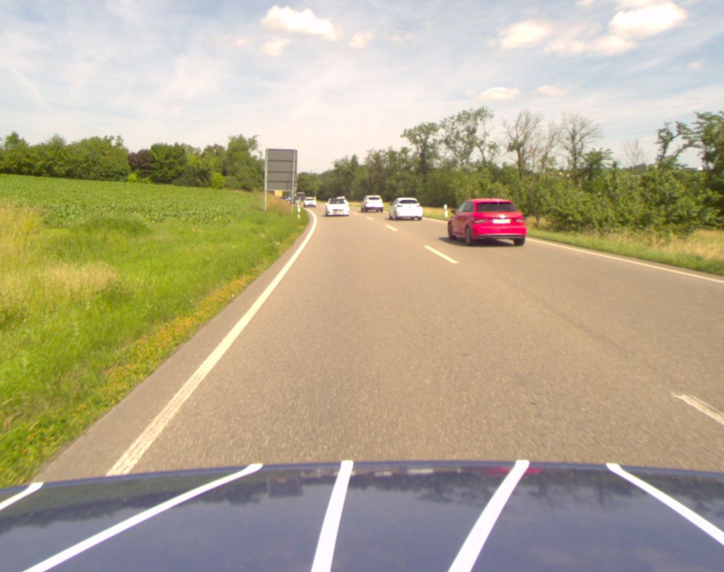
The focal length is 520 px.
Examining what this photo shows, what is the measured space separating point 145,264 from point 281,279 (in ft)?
13.0

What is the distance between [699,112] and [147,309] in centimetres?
7786

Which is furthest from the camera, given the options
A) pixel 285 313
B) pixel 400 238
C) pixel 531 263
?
pixel 400 238

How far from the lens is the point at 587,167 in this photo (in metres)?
78.5

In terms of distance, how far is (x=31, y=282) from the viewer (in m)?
8.48

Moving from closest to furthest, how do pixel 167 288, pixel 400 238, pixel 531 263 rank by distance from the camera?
pixel 167 288
pixel 531 263
pixel 400 238

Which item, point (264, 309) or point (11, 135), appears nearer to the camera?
point (264, 309)

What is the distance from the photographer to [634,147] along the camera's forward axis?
74772mm

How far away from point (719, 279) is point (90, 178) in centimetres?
8242

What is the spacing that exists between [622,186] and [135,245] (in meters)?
23.9

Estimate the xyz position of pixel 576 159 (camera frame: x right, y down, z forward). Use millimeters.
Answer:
(32726, -19535, 77956)

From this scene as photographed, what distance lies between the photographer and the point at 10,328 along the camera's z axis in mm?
6469

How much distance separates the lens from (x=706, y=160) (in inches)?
2679

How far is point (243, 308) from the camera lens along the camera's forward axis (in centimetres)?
810

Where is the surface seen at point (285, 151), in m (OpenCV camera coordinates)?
(-6.07, -10.68, 39.57)

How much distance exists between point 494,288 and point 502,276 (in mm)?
1541

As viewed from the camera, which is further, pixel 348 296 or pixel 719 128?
pixel 719 128

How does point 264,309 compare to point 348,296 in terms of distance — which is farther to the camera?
point 348,296

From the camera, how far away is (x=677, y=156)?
73220 millimetres

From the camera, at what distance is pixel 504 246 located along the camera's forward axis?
1332 centimetres

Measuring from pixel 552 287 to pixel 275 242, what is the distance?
32.3 ft

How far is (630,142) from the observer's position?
76178 mm

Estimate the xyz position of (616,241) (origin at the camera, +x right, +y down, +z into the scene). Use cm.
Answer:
(878, -163, 1816)
